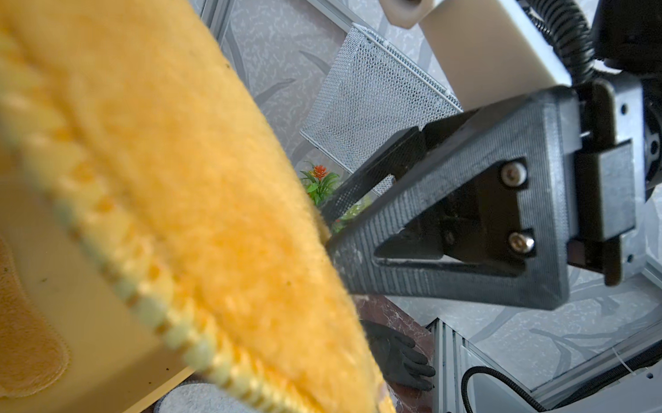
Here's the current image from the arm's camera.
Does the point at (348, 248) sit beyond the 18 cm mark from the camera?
No.
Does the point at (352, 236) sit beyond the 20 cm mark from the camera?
No.
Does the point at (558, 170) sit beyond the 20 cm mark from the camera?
No.
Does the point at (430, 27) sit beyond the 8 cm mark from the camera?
Yes.
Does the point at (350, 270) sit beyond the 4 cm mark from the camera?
Yes.
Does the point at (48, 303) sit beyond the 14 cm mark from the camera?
Yes.
